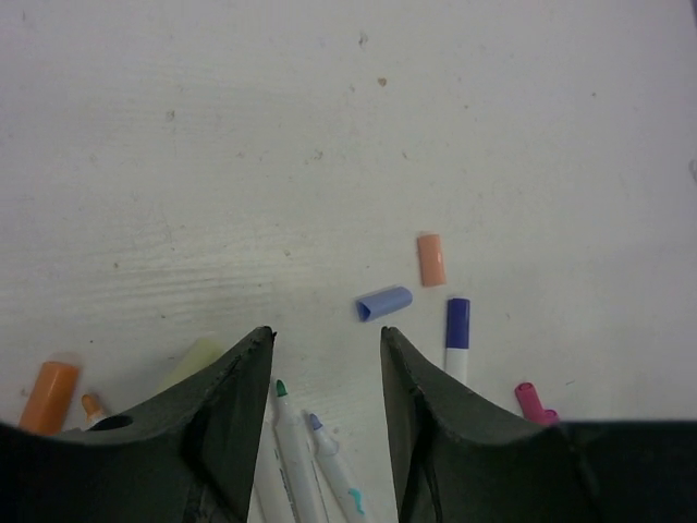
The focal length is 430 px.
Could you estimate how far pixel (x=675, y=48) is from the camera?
Approx. 503 millimetres

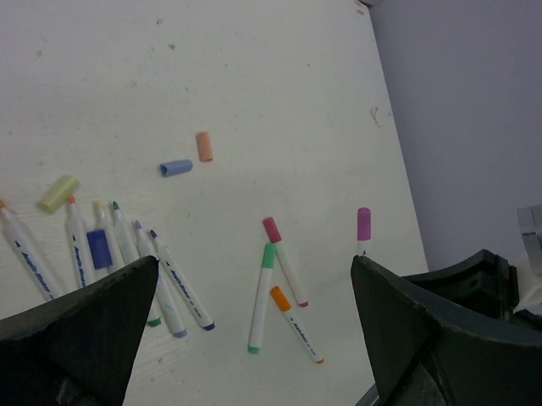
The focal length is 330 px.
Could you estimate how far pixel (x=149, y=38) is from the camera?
Approx. 333 millimetres

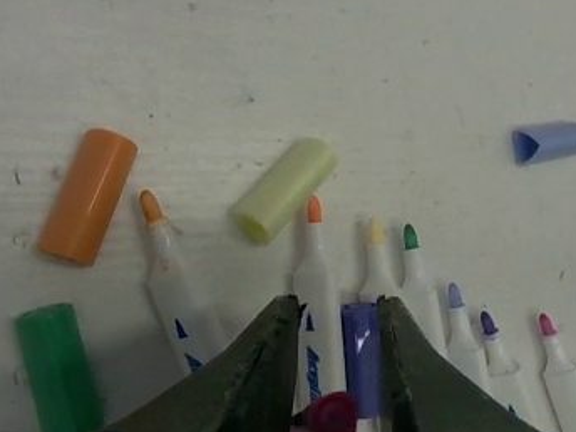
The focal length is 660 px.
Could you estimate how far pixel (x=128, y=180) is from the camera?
Approx. 166 millimetres

